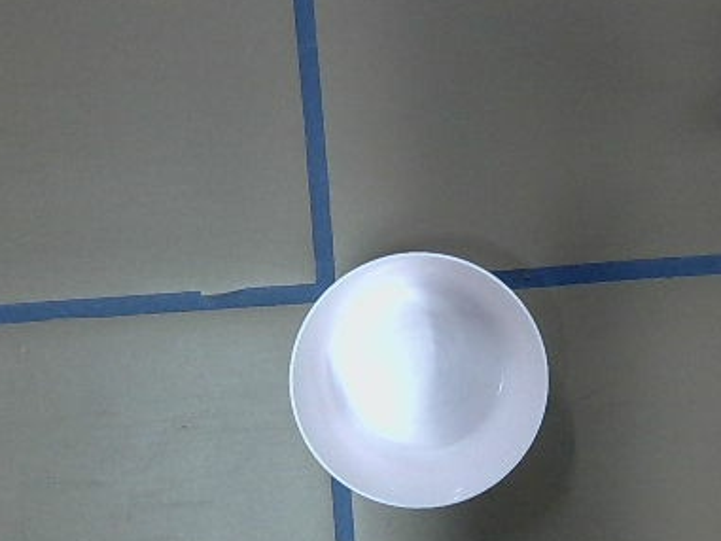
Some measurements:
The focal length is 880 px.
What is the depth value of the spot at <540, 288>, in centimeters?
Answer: 44.0 cm.
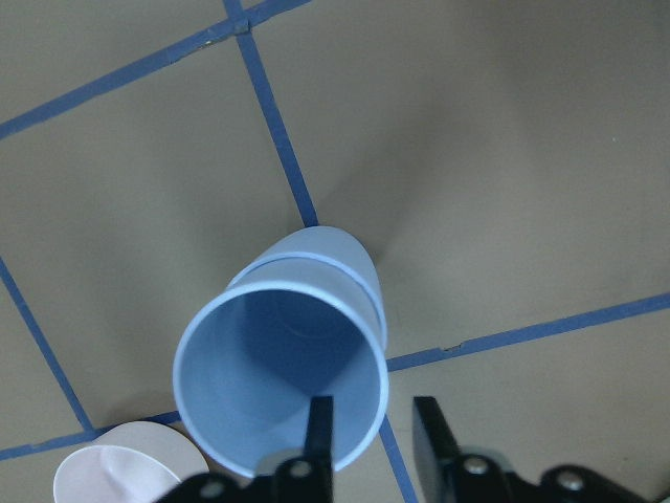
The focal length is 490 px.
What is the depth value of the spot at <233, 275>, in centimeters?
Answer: 33.6 cm.
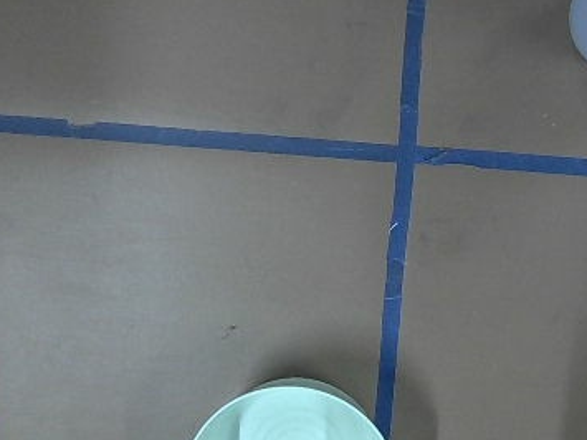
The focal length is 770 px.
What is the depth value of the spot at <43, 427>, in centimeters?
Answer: 48.2 cm.
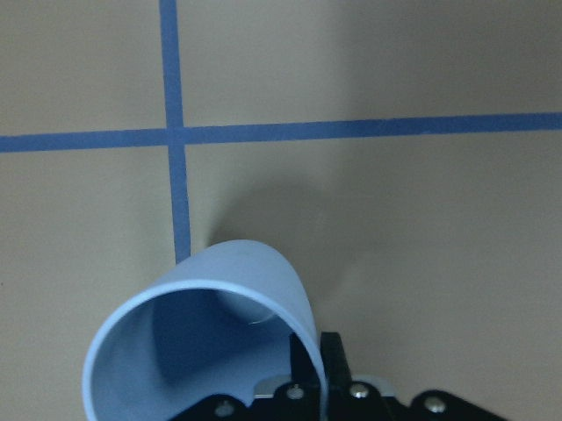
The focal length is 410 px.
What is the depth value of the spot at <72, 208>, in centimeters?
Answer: 24.4 cm.
